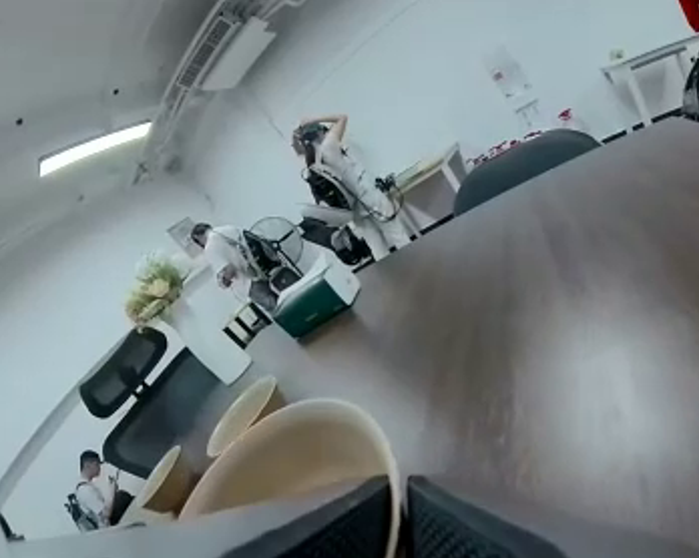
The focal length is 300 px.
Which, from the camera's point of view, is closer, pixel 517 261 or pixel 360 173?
pixel 517 261

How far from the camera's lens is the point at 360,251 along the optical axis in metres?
3.280

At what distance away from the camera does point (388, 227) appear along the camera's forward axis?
93.09 inches

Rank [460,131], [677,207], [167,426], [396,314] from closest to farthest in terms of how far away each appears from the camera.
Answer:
[677,207] → [396,314] → [167,426] → [460,131]

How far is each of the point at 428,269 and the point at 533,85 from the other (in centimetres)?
285.9

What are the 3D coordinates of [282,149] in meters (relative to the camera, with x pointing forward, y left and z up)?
(3.666, 0.834, 1.568)

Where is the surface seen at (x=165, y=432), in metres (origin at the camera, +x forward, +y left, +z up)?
(0.892, 0.636, -0.486)

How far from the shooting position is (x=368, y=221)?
7.949 ft

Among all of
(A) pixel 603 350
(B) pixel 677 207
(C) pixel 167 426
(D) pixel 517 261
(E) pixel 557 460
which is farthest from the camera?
(C) pixel 167 426

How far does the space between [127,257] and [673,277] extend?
172.71 inches

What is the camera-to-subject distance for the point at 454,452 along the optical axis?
0.154 m

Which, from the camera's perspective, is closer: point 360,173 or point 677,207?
point 677,207

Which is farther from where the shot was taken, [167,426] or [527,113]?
[527,113]

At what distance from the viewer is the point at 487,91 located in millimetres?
2419

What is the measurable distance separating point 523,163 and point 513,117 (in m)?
2.395

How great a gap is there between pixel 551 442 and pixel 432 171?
92.99 inches

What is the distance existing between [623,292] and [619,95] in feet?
10.228

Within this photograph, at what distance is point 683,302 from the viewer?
113mm

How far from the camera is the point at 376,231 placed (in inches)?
96.21

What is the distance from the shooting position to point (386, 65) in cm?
271.6

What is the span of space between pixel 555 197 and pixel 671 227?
0.635ft

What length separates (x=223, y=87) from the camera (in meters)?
3.169

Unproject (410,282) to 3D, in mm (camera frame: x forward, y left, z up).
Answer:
(436, -88, -4)
